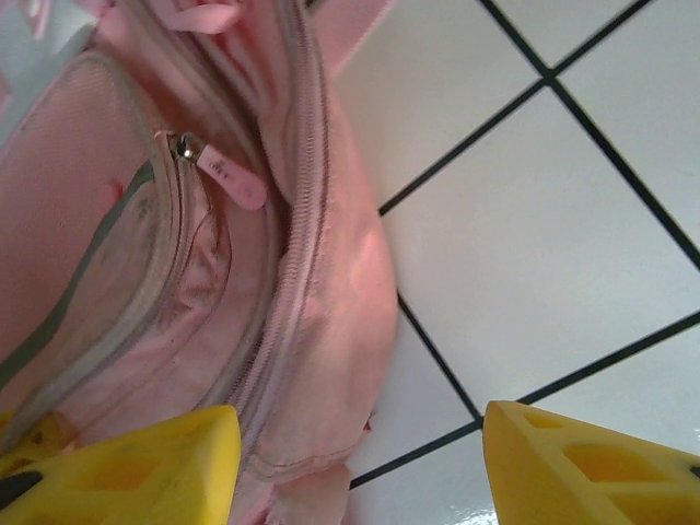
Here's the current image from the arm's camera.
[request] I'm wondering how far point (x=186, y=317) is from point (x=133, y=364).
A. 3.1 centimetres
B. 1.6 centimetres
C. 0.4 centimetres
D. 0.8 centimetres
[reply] A
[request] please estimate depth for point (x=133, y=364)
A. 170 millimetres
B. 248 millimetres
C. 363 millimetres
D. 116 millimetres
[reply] A
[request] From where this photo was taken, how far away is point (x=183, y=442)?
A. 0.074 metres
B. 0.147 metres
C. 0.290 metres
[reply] A
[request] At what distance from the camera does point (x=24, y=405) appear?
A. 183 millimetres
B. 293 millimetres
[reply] A
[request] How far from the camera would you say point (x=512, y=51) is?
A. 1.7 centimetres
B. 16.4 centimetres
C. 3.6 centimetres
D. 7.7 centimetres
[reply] B
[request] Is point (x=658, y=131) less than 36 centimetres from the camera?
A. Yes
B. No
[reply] A
